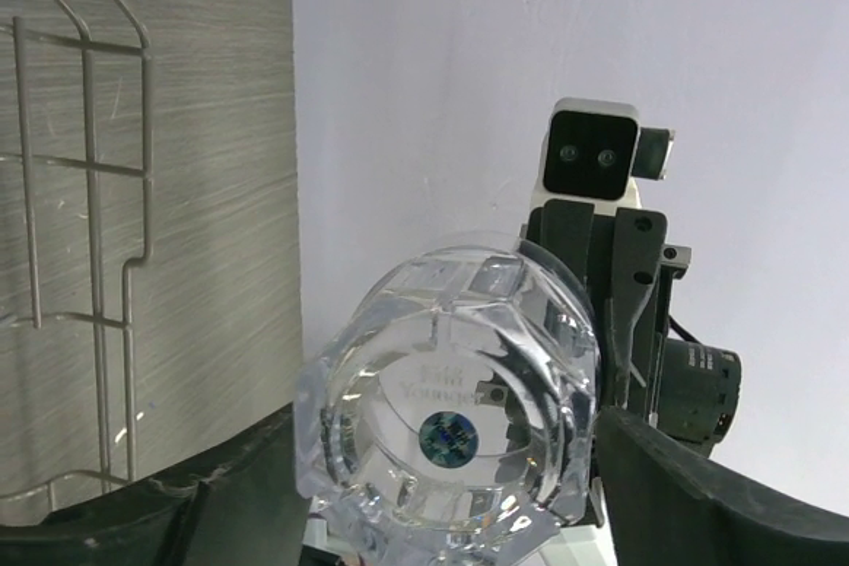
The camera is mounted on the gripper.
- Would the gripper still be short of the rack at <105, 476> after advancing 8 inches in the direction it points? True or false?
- False.
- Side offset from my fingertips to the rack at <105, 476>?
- Left: 10.2 inches.
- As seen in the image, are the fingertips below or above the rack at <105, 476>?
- Above.
